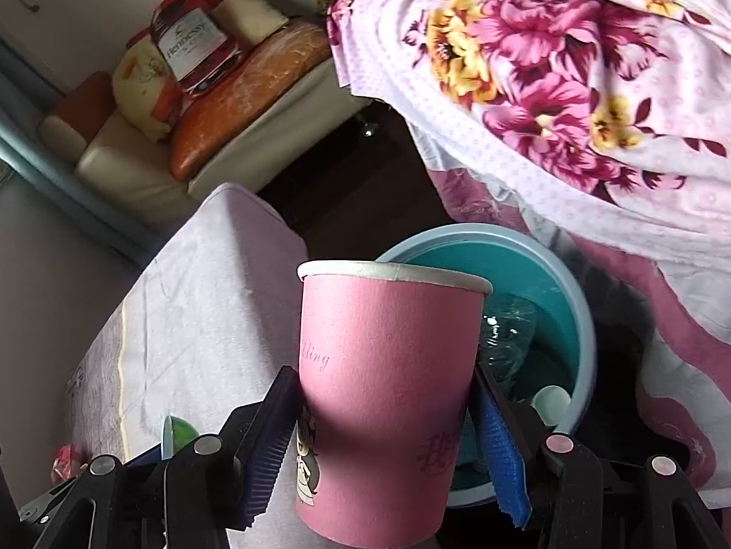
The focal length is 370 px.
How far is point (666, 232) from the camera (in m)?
0.162
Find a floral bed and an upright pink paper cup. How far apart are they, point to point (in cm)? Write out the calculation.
Floral bed: at (634, 70), depth ≈ 16.5 cm
Upright pink paper cup: at (388, 405), depth ≈ 9.5 cm
Difference in the image plane ≈ 22.3 cm
Depth difference = 16.5 - 9.5 = 7.0 cm
Distance = √(difference in the image plane² + depth difference²) = √(22.3² + 7.0²) = 23.4 cm
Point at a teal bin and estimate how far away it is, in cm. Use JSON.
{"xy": [579, 326], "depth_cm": 23.5}
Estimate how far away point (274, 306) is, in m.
0.353
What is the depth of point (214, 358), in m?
0.320
